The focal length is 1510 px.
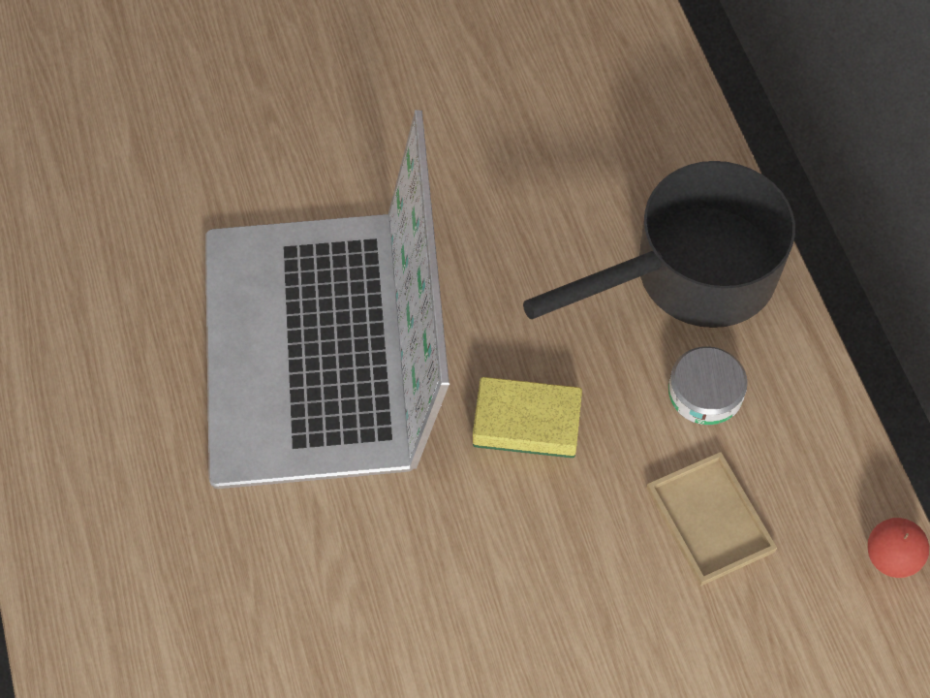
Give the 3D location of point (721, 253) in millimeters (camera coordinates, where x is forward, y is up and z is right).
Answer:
(1789, 113, 304)

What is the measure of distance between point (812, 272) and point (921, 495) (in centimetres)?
42.6

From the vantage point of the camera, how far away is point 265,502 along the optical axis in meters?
1.652

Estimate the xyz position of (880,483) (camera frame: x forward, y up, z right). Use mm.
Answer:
(1654, -147, 455)

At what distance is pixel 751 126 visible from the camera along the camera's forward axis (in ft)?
8.845

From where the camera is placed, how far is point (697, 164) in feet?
5.705

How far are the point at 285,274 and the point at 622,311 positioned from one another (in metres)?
0.397

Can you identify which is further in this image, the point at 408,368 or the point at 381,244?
the point at 381,244

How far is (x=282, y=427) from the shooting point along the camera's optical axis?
1681mm

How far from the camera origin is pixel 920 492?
2365 millimetres

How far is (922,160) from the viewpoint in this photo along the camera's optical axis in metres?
2.199

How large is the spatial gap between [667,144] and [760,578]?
565mm

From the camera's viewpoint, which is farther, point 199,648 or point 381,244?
point 381,244

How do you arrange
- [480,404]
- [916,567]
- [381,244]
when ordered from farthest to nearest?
1. [381,244]
2. [480,404]
3. [916,567]

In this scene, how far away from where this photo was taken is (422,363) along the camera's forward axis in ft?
5.177

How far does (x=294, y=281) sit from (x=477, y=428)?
0.292 m

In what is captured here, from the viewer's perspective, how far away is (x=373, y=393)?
5.574 ft
